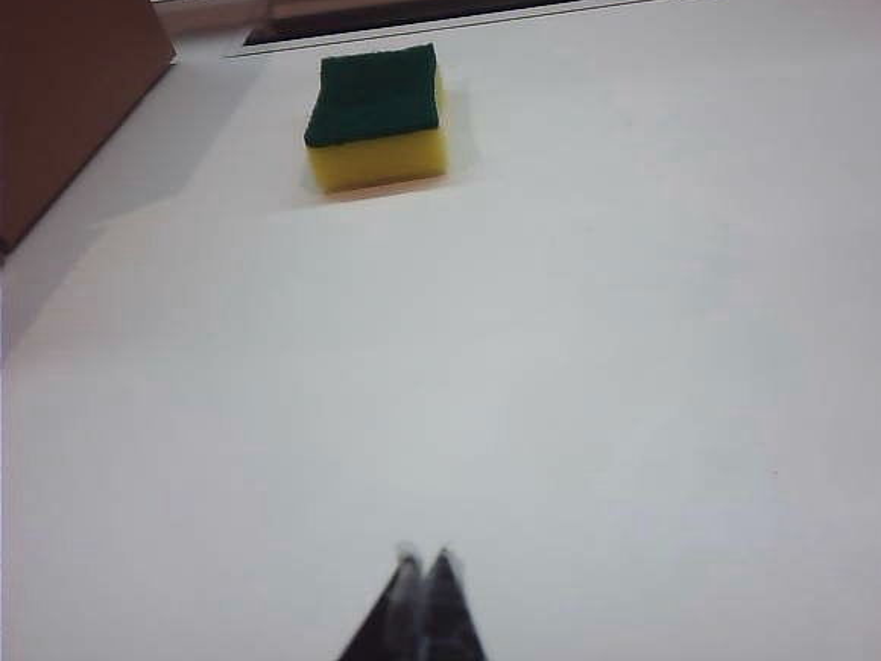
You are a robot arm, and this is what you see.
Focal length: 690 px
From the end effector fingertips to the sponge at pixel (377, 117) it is 0.300 m.
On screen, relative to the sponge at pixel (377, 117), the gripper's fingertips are lower.
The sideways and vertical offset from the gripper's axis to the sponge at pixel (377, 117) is 0.059 m to the left and 0.029 m down.
